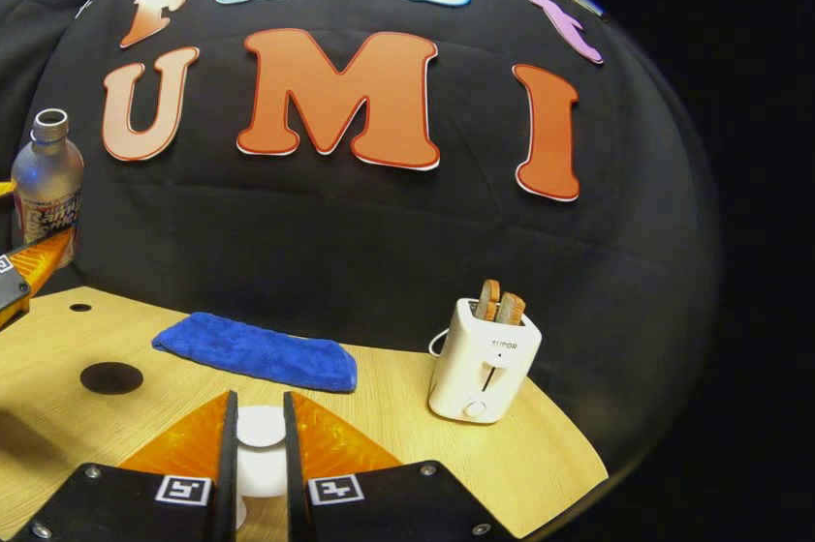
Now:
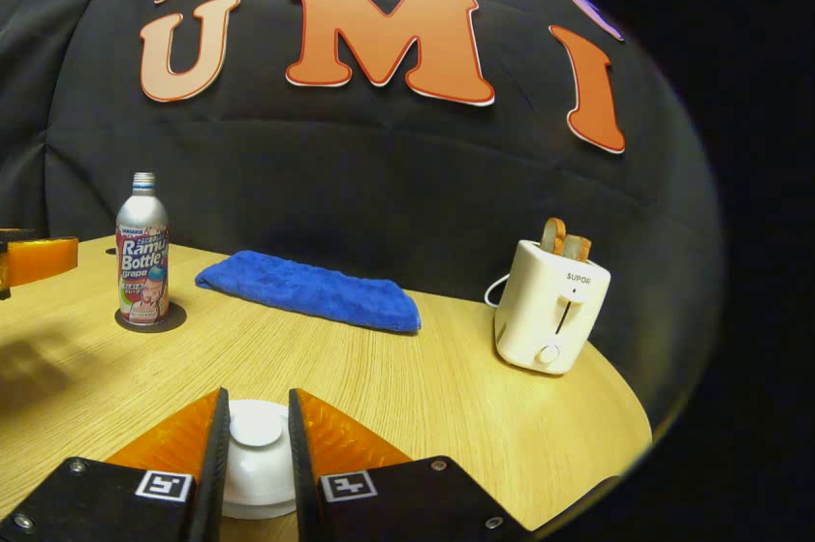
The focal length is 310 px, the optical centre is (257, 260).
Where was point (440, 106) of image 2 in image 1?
[384, 172]
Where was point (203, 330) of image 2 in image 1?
[158, 392]
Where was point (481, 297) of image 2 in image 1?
[424, 348]
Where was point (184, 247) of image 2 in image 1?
[143, 304]
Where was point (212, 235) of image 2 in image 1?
[168, 296]
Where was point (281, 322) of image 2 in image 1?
[228, 385]
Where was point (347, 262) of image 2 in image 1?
[293, 322]
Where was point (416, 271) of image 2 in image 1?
[360, 329]
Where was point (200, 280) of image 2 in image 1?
[155, 343]
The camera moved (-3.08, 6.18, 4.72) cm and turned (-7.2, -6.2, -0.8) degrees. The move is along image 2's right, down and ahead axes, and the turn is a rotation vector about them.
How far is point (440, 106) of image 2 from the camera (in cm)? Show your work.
In image 1: (384, 172)
Lens distortion: too large to triangulate
Depth ≈ 38.6 cm
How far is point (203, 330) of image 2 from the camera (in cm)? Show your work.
In image 1: (158, 392)
Lens distortion: too large to triangulate
Depth ≈ 37.0 cm
